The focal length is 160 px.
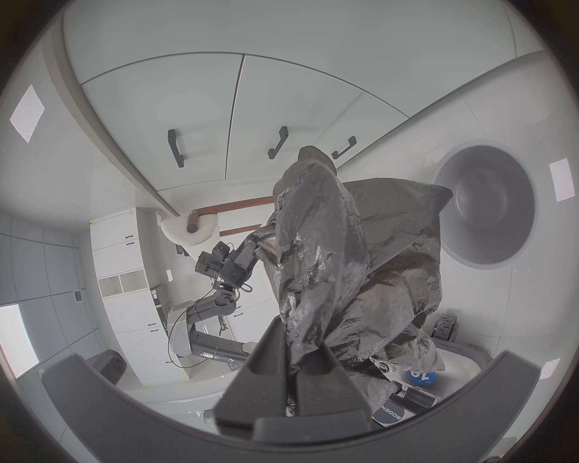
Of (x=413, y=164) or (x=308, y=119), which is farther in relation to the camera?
(x=413, y=164)

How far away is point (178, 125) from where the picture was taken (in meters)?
0.200

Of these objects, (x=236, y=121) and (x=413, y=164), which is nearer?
(x=236, y=121)

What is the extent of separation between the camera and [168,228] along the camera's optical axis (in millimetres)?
371

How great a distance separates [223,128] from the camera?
25.3 cm

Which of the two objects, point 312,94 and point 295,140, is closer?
point 312,94

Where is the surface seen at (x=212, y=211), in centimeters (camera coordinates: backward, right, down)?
(-47.6, -25.4, -6.7)

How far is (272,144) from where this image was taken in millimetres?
354

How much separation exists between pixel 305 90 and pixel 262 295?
1.684 metres

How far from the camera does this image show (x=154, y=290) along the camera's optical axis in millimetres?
1300

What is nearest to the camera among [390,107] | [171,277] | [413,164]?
[390,107]

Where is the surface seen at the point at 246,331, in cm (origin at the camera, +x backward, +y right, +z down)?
(-147.7, -46.5, 107.2)

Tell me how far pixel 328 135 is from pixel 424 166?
0.349m

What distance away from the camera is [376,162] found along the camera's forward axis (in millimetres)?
561

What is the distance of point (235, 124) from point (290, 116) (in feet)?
0.364

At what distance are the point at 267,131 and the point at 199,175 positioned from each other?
23.4 cm

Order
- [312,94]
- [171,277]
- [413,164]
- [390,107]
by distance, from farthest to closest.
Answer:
[171,277], [413,164], [390,107], [312,94]

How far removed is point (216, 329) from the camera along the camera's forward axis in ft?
5.353

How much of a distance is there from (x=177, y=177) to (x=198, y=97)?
0.860 ft

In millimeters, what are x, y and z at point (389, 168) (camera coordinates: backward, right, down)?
(-520, 384, -245)

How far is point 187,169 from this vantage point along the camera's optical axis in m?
0.339

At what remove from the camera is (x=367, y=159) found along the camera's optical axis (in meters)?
0.597

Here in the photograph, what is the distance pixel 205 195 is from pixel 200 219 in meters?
0.149
